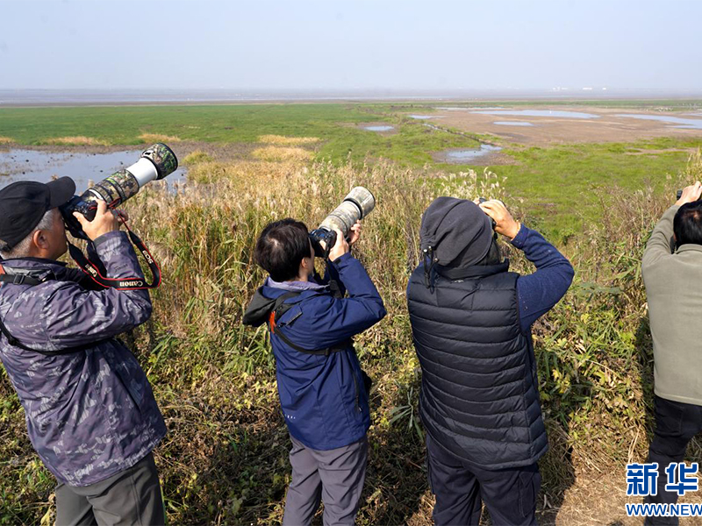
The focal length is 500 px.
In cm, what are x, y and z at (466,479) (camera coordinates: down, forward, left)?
(102, 237, -54)

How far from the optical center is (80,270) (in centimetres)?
234

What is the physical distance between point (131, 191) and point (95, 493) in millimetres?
1429

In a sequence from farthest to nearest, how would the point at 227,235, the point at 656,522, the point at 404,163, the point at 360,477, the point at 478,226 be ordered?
the point at 404,163, the point at 227,235, the point at 656,522, the point at 360,477, the point at 478,226

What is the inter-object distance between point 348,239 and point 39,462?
2683 millimetres

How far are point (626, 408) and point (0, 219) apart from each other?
401cm

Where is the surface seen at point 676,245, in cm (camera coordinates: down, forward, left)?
(-10, 281, -184)

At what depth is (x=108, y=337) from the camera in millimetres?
2214

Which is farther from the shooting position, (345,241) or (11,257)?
(345,241)

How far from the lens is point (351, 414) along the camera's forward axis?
238 cm

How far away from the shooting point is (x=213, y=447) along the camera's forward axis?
3.66 metres

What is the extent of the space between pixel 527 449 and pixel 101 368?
1.85m

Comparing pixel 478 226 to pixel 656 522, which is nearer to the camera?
pixel 478 226

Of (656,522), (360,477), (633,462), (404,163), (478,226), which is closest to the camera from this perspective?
(478,226)

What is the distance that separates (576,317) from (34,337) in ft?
12.5

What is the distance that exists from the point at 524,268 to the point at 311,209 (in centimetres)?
254

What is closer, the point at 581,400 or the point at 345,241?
the point at 345,241

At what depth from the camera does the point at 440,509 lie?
97.1 inches

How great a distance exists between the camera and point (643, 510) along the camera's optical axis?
3.19 metres

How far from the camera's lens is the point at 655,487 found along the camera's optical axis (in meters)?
2.90

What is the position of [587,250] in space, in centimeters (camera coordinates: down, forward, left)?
(-14, 560, -265)

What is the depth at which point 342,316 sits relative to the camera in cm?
225

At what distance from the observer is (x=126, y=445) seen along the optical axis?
2183 mm
